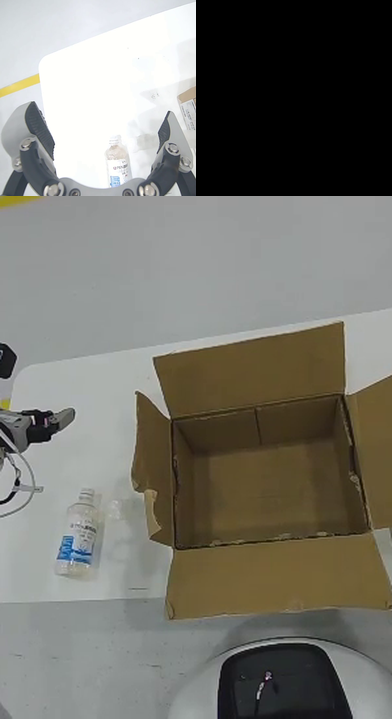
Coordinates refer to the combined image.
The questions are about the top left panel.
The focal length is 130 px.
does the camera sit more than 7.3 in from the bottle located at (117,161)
yes
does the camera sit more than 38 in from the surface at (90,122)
no
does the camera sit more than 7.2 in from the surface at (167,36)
yes
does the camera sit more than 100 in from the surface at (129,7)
no
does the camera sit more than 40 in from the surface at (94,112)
no
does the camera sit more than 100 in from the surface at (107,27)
no
